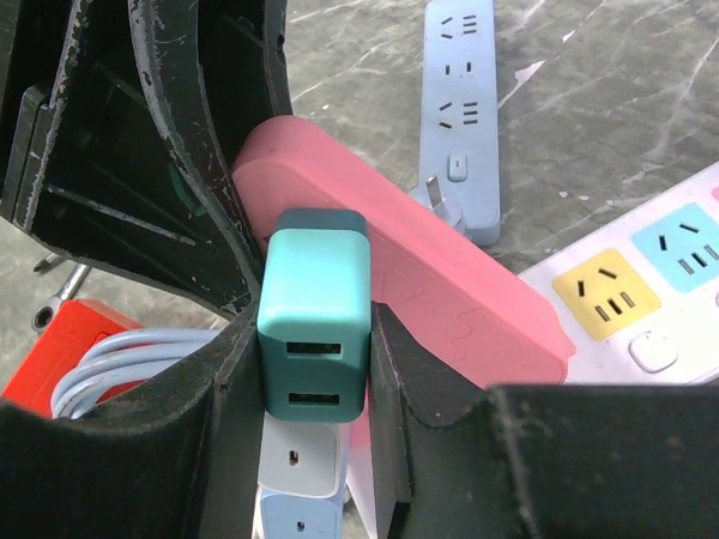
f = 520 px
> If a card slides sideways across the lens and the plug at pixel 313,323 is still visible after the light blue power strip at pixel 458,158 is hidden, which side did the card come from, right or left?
Right.
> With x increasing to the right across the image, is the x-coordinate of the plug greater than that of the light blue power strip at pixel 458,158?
No.
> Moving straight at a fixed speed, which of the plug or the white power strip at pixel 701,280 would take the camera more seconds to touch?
The white power strip.
